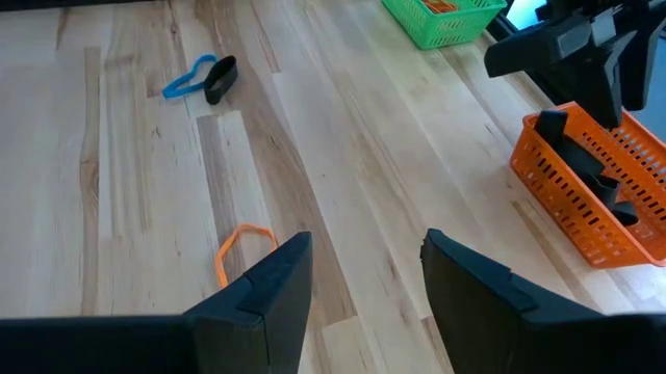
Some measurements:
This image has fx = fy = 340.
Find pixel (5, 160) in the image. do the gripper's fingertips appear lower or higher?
lower

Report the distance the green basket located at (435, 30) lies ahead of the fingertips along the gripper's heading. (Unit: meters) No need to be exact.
0.36 m

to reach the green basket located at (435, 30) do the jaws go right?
yes

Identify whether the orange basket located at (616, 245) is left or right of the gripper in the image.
right

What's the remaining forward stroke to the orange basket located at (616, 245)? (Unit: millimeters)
134 mm

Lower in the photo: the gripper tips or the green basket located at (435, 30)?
the gripper tips

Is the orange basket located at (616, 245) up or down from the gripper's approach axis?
down

